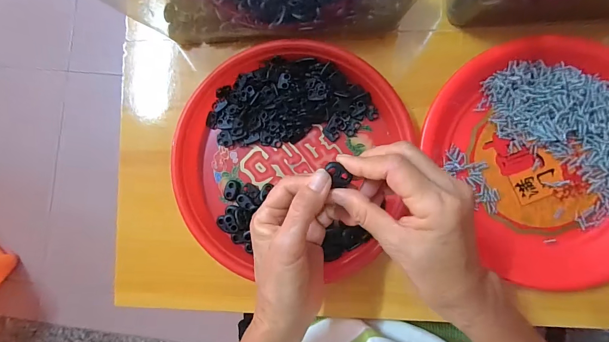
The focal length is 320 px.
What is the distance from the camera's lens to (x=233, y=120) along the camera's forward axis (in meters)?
0.344

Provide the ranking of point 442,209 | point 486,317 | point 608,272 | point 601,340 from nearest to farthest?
point 442,209, point 486,317, point 608,272, point 601,340

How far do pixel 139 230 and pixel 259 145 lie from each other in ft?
0.620

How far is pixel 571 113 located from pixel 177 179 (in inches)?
15.35

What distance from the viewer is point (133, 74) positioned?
0.380 meters

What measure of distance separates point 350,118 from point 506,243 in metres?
0.197

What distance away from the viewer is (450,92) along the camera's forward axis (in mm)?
317

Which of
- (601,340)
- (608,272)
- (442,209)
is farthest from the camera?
(601,340)

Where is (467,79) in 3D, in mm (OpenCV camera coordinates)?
(159, -90, 318)

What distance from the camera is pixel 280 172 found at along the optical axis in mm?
345

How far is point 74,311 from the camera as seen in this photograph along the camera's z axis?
3.068ft

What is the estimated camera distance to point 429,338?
1.081 feet

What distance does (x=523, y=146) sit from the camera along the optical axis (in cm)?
32.4

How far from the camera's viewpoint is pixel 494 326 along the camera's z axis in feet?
0.735

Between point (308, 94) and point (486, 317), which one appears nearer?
point (486, 317)

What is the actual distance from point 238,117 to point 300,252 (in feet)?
0.565

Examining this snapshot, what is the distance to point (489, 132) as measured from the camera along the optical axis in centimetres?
32.9

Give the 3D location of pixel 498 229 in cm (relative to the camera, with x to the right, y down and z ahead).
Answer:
(19.1, 5.7, 32.2)

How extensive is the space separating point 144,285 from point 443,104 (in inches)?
15.68

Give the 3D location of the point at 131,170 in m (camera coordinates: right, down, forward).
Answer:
(-0.205, -0.001, 0.380)

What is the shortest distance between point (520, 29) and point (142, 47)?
0.411 meters

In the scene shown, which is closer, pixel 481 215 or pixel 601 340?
pixel 481 215

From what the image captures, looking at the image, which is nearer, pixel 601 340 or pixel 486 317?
pixel 486 317
